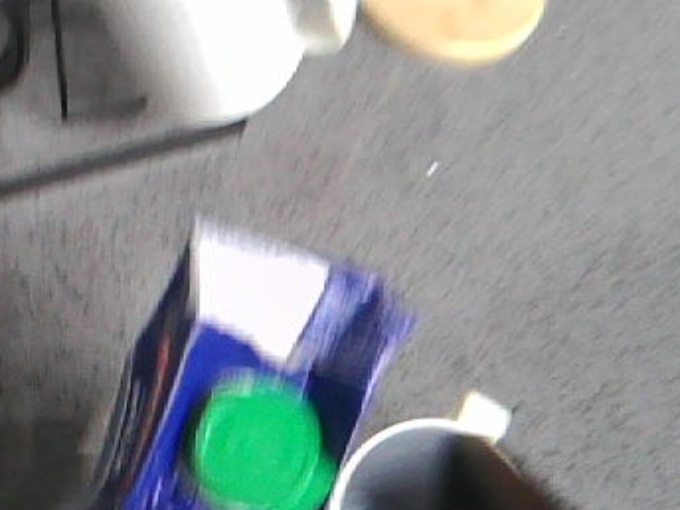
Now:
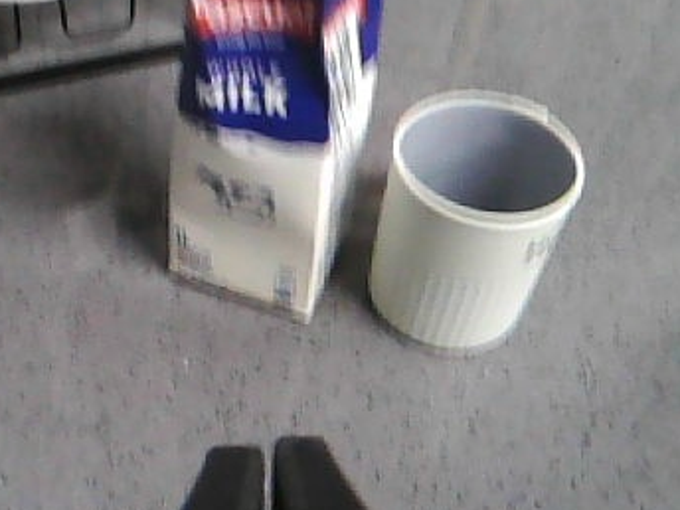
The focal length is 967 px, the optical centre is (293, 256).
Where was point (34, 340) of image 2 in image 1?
out of view
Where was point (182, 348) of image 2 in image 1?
out of view
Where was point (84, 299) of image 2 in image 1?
out of view
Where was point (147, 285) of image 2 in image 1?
out of view
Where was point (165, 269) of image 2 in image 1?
out of view
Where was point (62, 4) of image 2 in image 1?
out of view
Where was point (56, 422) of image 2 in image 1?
out of view
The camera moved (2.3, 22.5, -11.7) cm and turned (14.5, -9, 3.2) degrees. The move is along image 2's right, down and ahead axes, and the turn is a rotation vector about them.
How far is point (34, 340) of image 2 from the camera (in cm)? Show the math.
Match in image 1: out of view, so can't triangulate
Estimated depth ≈ 45.1 cm
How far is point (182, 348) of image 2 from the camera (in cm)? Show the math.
Match in image 1: out of view, so can't triangulate
Estimated depth ≈ 45.4 cm
